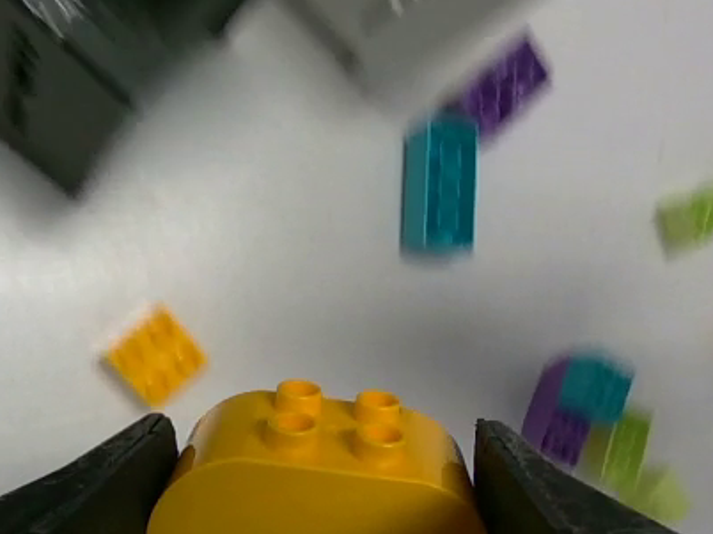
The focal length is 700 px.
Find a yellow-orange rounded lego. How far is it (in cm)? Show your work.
Pixel: (314, 522)
Edge pixels: (162, 497), (485, 532)
Size in pixels = sqrt((485 - 162)**2 + (532 - 497)**2) = 325 px
Actual size ~ 5.6 cm
Depth = focal length * actual size / size in pixels = 700 * 5.6 / 325 = 12.1 cm
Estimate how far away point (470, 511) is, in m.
0.12
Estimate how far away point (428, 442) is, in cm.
13.2
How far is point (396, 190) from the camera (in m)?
0.36
